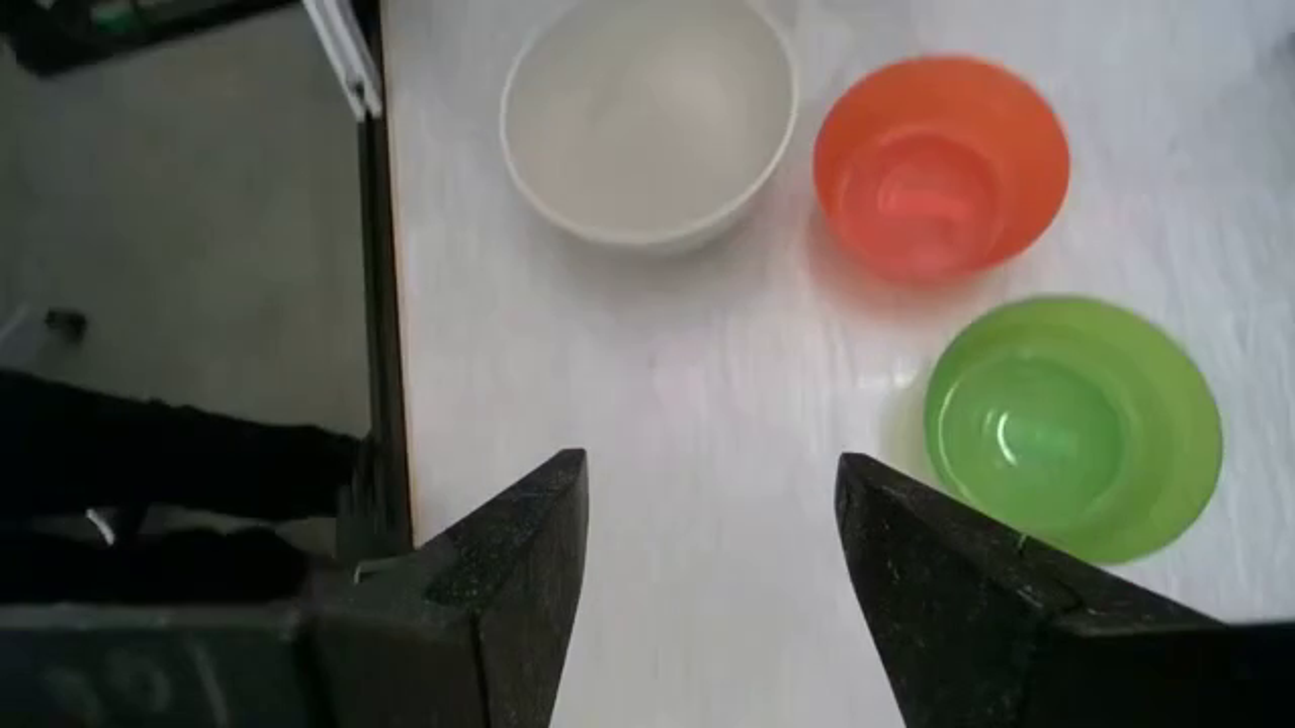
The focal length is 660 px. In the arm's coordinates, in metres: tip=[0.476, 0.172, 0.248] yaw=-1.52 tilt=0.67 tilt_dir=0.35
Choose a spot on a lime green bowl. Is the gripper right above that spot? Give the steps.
Lime green bowl: at (1073, 411)
Going straight down, the gripper lands at: (780, 530)
Error right in the image ≈ 0.145 m
Error up in the image ≈ 0.056 m
Image right, in the arm's axes = (cos(yaw), sin(yaw)) = (cos(-1.52), sin(-1.52)) = (0.051, -0.999)
Image up, in the arm's axes = (-sin(yaw), cos(yaw)) = (0.999, 0.051)
Move = error right × image right + error up × image up = 0.145 × (0.051, -0.999) + 0.056 × (0.999, 0.051) = (0.063, -0.142) m
Goal = tip + move = (0.476, 0.172) + (0.063, -0.142) = (0.539, 0.030) m
Distance to move = √(0.063² + (-0.142)²) = 0.155 m
Lined up (within 0.02 m)? 0.155 ≥ 0.02, so no
